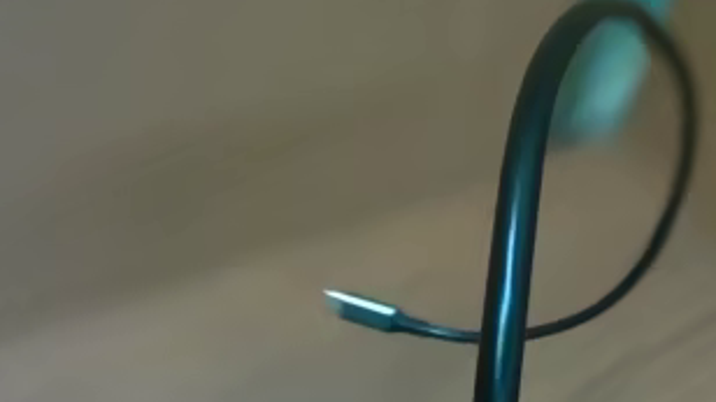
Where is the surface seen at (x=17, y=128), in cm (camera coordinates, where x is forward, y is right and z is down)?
(36.6, -14.7, -3.1)

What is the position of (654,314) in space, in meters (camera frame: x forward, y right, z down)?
(0.413, 0.171, 0.066)

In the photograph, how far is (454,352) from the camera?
40.3 cm

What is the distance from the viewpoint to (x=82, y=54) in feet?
1.154

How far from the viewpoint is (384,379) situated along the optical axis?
0.395m

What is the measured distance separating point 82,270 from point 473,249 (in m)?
0.217

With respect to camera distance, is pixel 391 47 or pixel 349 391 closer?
pixel 349 391

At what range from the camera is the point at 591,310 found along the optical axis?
16.41 inches

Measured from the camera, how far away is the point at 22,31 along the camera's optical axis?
0.334 m

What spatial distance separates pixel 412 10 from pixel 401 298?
15.8 centimetres

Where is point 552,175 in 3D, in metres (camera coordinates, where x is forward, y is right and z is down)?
(0.484, 0.128, -0.017)

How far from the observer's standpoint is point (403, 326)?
415 mm

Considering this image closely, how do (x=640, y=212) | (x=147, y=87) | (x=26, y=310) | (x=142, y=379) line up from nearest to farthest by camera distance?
(x=147, y=87) < (x=142, y=379) < (x=26, y=310) < (x=640, y=212)

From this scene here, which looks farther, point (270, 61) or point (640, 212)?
point (640, 212)

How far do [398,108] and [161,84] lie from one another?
141mm

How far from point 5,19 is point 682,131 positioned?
40.7cm

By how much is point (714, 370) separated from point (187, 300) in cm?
29.3

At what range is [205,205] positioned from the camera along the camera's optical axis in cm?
44.8

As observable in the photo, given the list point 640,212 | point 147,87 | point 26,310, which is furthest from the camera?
point 640,212

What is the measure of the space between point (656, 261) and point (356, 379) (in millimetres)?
195

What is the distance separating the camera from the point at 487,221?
45.9cm

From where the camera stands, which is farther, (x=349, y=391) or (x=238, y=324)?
(x=238, y=324)

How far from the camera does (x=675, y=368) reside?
39.1 cm
